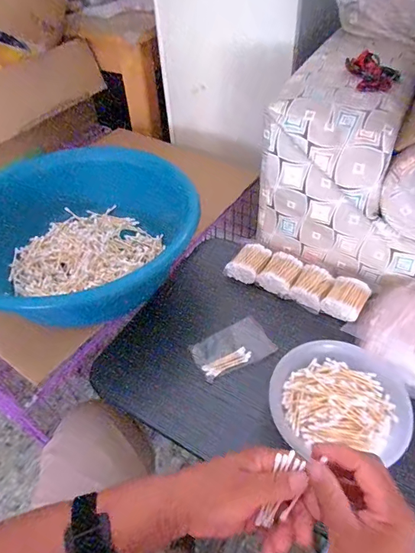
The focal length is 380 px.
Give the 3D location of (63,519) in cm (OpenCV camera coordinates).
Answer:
(-12.4, 21.0, 33.0)

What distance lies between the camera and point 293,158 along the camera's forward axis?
1.904 ft

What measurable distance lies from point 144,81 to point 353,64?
2.423 feet

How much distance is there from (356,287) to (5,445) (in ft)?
3.184

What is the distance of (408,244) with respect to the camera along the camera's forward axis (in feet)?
1.937

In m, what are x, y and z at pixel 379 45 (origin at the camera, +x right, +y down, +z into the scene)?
(0.315, -0.425, 0.701)

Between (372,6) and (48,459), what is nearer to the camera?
(48,459)

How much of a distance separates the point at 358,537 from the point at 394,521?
31 mm

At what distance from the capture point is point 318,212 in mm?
621

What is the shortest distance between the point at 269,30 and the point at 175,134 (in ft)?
1.106

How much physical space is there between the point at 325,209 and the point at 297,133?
0.437 ft

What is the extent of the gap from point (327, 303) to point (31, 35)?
0.910 m

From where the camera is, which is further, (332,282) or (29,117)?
(29,117)

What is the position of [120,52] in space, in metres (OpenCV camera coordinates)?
(-0.243, -0.623, 1.062)

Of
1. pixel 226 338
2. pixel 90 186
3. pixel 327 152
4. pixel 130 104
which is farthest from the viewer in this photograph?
pixel 130 104

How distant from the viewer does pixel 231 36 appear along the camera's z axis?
33.58 inches

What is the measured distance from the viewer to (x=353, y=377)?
51.0cm

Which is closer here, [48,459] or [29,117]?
[48,459]

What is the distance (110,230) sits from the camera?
76.6 centimetres

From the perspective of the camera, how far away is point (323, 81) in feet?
1.889

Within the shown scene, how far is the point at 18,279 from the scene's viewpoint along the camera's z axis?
26.66 inches

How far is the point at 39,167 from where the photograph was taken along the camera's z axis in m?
0.703

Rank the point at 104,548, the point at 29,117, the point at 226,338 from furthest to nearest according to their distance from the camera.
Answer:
the point at 29,117
the point at 226,338
the point at 104,548
